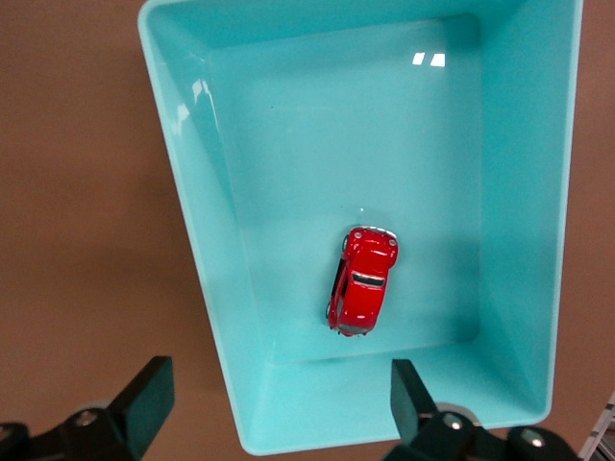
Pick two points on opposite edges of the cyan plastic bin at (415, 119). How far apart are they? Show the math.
Actual size ≈ 24.5 cm
Endpoints: (186, 227), (564, 227)
Size in the image = 564 - 186 = 378 px
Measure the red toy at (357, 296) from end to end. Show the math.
Actual size ≈ 10.2 cm
Endpoints: (348, 335), (375, 228)
Size in the image = √((375 - 348)² + (335 - 228)²) = 110 px
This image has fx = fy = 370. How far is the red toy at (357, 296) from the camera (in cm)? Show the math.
Depth = focal length · actual size / size in the image = 370 · 10.2 / 110 = 34.3 cm
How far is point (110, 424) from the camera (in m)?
0.106
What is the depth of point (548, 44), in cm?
22.6
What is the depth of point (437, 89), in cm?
30.5
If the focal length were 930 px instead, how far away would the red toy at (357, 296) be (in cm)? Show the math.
Depth = focal length · actual size / size in the image = 930 · 10.2 / 110 = 86.2 cm
